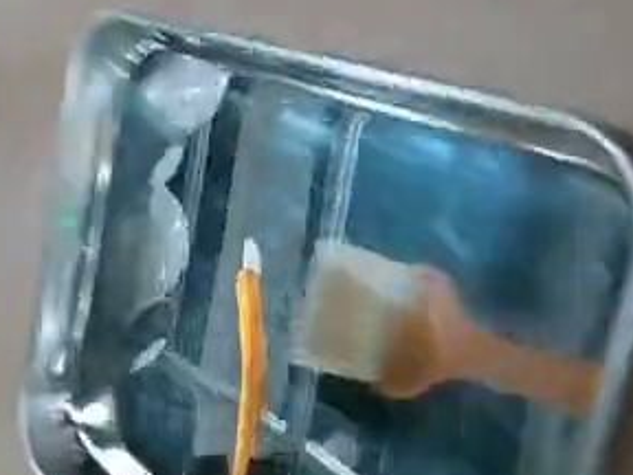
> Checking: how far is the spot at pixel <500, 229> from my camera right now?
The spot at pixel <500, 229> appears at a camera distance of 21.8 cm.
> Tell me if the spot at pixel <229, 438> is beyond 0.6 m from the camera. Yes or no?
No
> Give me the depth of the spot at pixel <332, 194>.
The spot at pixel <332, 194> sits 26.7 cm from the camera.
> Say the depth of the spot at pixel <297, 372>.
The z-distance from the camera to the spot at pixel <297, 372> is 27.8 cm.
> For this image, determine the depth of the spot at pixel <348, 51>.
The camera sees the spot at pixel <348, 51> at a depth of 26.5 cm.
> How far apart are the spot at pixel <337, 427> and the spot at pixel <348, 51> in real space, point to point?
Going straight from the spot at pixel <337, 427> to the spot at pixel <348, 51> covers 11.6 cm.
